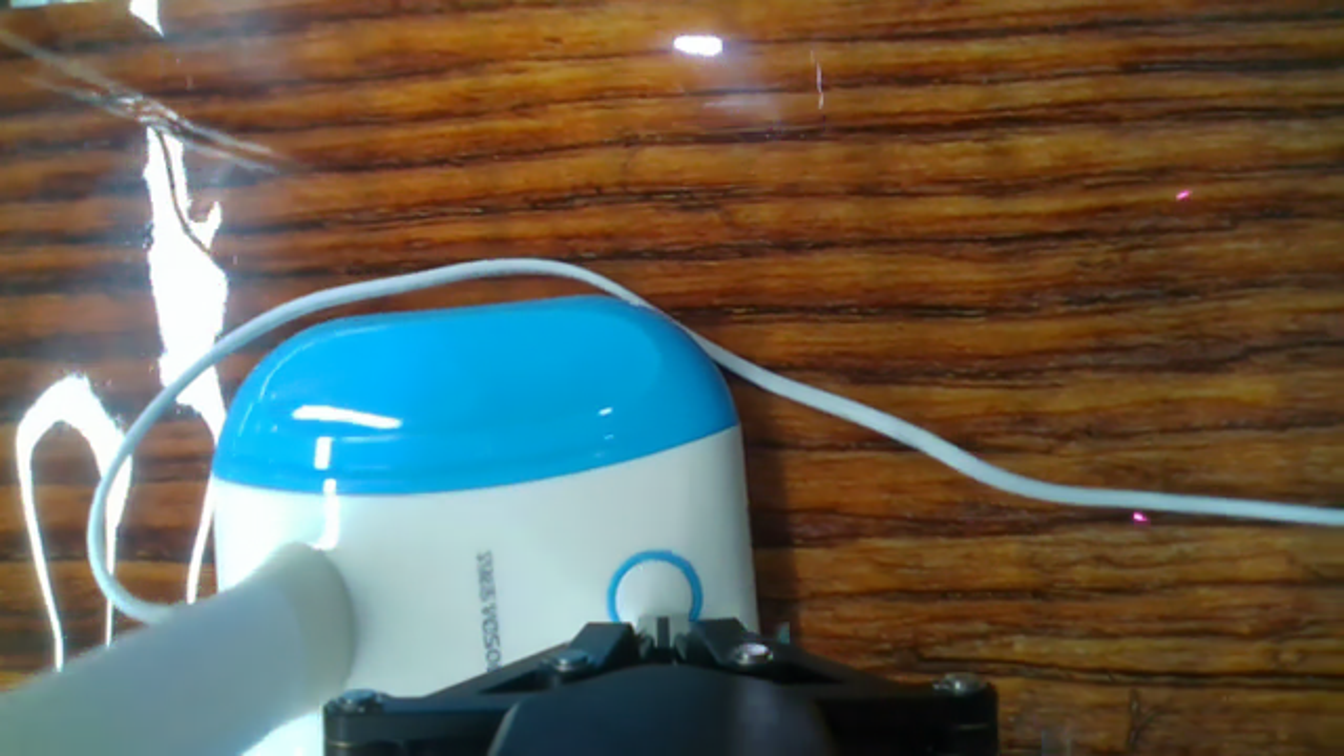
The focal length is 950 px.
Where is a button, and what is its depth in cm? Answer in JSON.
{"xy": [656, 580], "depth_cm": 25.7}
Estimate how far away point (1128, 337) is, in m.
0.28
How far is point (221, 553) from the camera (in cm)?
27.0
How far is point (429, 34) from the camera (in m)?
0.30
